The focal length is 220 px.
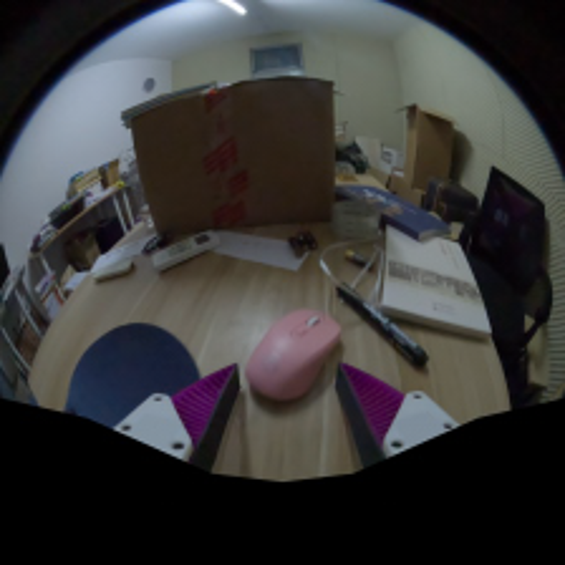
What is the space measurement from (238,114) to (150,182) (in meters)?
0.235

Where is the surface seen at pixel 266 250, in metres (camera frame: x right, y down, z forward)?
(-0.029, -0.054, 0.380)

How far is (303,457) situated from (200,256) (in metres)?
0.358

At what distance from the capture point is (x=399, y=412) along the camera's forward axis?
0.266ft

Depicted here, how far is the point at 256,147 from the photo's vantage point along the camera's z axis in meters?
0.352

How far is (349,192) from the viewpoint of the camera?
51.6 centimetres

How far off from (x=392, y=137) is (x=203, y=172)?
3.847 m

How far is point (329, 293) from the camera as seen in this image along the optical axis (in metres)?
0.288

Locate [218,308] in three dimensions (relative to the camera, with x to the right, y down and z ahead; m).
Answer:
(-0.084, 0.035, 0.279)

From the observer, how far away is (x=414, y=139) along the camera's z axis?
53.78 inches

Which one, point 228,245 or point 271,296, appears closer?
point 271,296

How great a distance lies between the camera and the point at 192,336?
0.244 meters

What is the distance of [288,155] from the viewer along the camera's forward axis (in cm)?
36.4

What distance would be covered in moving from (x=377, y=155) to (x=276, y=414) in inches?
148.00

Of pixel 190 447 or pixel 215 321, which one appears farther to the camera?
pixel 215 321

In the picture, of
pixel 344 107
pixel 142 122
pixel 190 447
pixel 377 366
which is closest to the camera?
pixel 190 447

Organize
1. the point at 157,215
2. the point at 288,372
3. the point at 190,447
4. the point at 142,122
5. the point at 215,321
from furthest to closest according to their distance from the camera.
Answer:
the point at 157,215, the point at 142,122, the point at 215,321, the point at 288,372, the point at 190,447

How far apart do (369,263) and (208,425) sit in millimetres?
300

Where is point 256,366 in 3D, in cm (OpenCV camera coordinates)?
(-2.3, 7.4, 18.0)

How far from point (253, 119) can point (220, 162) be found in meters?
0.105

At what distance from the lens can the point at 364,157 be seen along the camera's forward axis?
0.900 m

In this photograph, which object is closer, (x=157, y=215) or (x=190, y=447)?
(x=190, y=447)

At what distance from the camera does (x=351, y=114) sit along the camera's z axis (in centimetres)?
268.1
